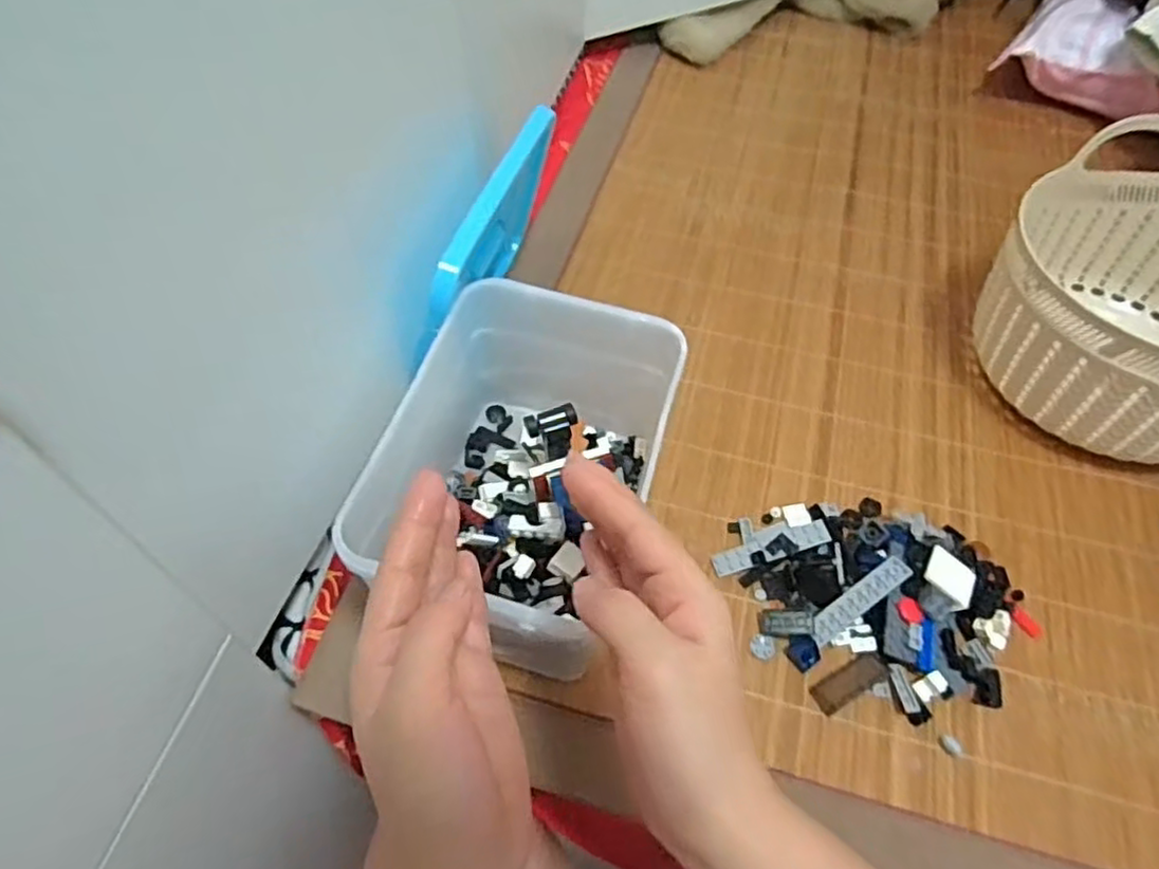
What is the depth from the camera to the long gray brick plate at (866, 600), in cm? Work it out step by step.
Edge pixels: (812, 639), (904, 562)
Actual size parallel to the image plane ≈ 7.6 cm
Size in the image = √((904 - 812)² + (639 - 562)²) = 120 px
Focal length ≈ 730 px
Depth = focal length × actual size / size in the image = 730 × 7.6 / 120 = 46.2 cm
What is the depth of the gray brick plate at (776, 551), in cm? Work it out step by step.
Edge pixels: (712, 566), (826, 525)
Actual size parallel to the image plane ≈ 8.1 cm
Size in the image = √((826 - 712)² + (566 - 525)²) = 121 px
Depth = focal length × actual size / size in the image = 730 × 8.1 / 121 = 48.9 cm
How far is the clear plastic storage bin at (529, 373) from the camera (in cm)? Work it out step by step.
Edge pixels: (615, 306), (498, 659)
Actual size parallel to the image plane ≈ 23.3 cm
Size in the image = √((615 - 498)² + (659 - 306)²) = 372 px
Depth = focal length × actual size / size in the image = 730 × 23.3 / 372 = 45.7 cm
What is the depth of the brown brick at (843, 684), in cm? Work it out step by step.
Edge pixels: (816, 704), (882, 661)
Actual size parallel to the image plane ≈ 4.8 cm
Size in the image = √((882 - 816)² + (704 - 661)²) = 79 px
Depth = focal length × actual size / size in the image = 730 × 4.8 / 79 = 44.4 cm
